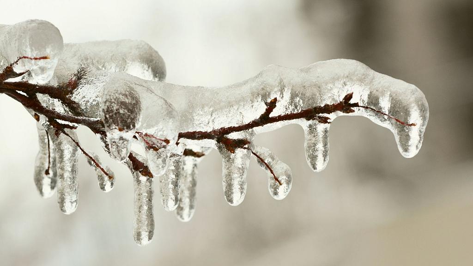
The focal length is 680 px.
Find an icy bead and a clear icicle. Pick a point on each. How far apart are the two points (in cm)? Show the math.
Icy bead: at (66, 171), depth ≈ 28.4 cm
Clear icicle: at (142, 205), depth ≈ 28.4 cm
Difference in the image plane ≈ 3.5 cm
Depth difference = 28.4 - 28.4 = 0.0 cm
Straight-line distance = √(difference in the image plane² + depth difference²) = √(3.5² + 0.0²) = 3.5 cm
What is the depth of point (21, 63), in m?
0.239
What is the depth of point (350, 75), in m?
0.250
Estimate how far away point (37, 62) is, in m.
0.236
